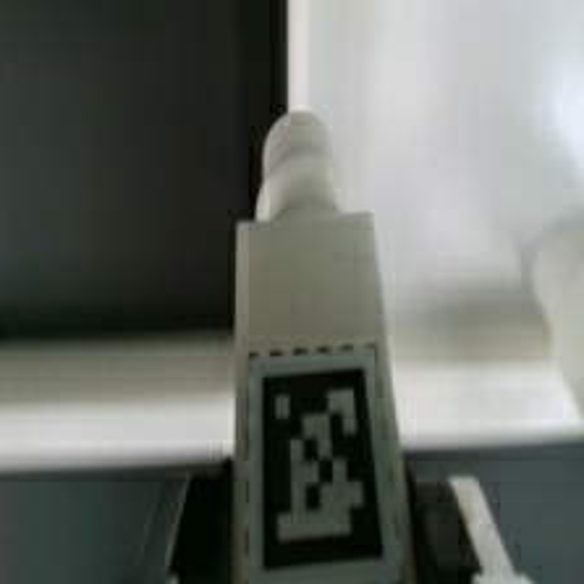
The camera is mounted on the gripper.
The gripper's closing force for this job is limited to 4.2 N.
**What is the distance between the camera and pixel 569,470, in mm? No need to be exact. Answer in a sentence.**
From the viewpoint of this photo, pixel 569,470 is 264 millimeters away.

**checking depth order, pixel 415,137 or pixel 145,336 nearer the camera? Answer in a sentence.**
Measured from the camera, the closer of pixel 415,137 and pixel 145,336 is pixel 415,137.

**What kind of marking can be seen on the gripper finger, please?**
A black-and-white blocky square-grid pattern

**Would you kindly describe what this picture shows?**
A blurry close-up shows a pale gripper finger with a rounded, ridged tip in front of a dark panel and a bright white surface.

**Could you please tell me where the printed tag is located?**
The printed tag is on the flat face of the pale gripper finger.

**Tell me how far into the scene the point near 430,158 sits, measured from the camera. (Unit: mm) No need to be exact. Answer in a sentence.**
The camera is separated from the point near 430,158 by 192 millimeters.

**How far off is pixel 111,527 from whoever took this picture, in mm? No need to be exact. Tell me briefly.**
The distance from the camera to pixel 111,527 is 272 millimeters.

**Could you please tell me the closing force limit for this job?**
The closing force limit is 4.2 N.

